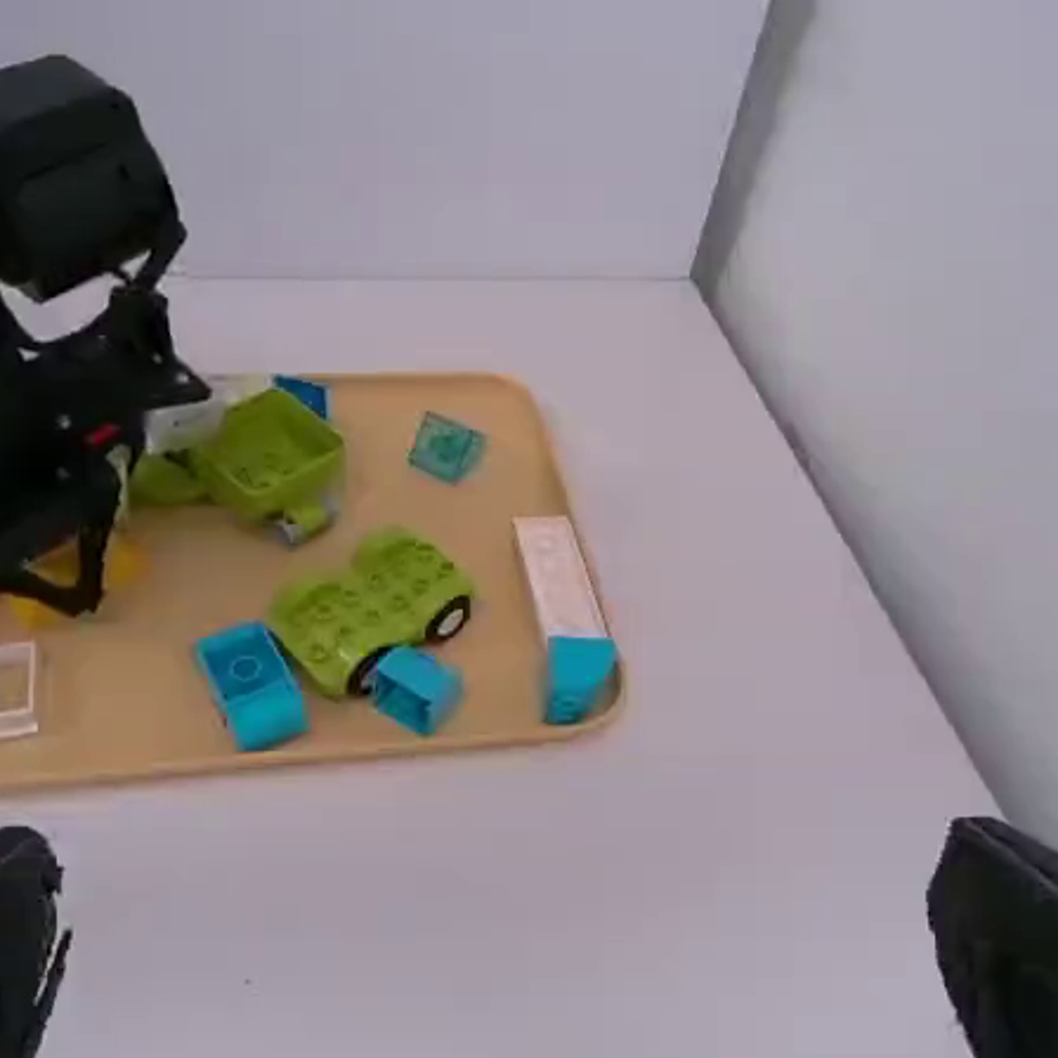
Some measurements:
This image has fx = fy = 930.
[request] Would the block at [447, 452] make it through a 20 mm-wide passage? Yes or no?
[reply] no
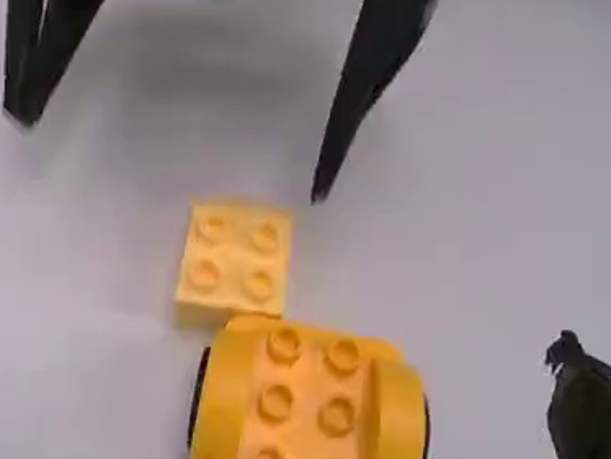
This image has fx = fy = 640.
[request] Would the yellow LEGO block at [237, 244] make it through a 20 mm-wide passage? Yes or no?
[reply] no
